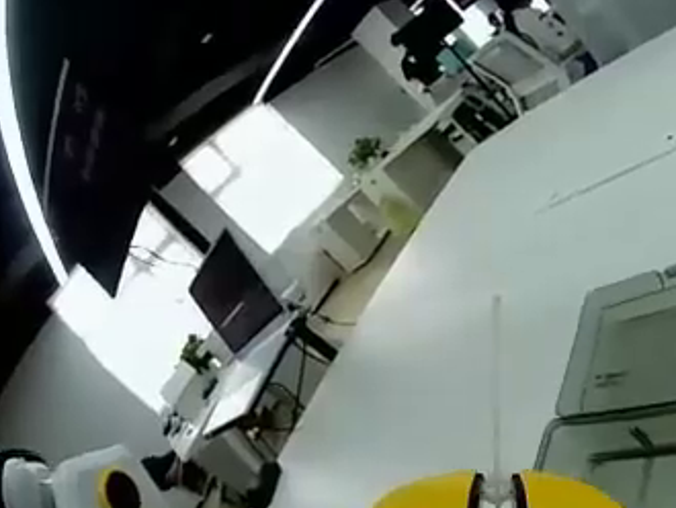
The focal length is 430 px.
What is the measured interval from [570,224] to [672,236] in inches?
6.93

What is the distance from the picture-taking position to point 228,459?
2306mm

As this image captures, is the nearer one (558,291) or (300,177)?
(558,291)

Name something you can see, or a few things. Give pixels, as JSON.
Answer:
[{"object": "thin transparent divider", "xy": [496, 396]}]

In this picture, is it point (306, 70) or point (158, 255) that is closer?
point (158, 255)

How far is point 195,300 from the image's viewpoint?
1153 millimetres

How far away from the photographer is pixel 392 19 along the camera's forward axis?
18.005ft

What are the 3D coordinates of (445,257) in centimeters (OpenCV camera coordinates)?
(19.6, 0.5, 77.3)

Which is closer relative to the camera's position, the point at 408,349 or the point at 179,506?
the point at 408,349

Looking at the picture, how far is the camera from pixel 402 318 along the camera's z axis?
2.388 ft

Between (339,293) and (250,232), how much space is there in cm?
126.9

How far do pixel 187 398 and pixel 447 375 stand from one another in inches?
96.66

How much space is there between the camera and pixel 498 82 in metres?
2.34

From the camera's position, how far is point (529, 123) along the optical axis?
101.4 cm

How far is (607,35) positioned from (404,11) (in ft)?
18.19

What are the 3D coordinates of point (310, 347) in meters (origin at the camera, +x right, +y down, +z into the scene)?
(-0.078, 0.237, 1.113)

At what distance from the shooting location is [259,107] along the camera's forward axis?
18.191 ft

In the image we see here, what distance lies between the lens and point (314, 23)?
5.01m
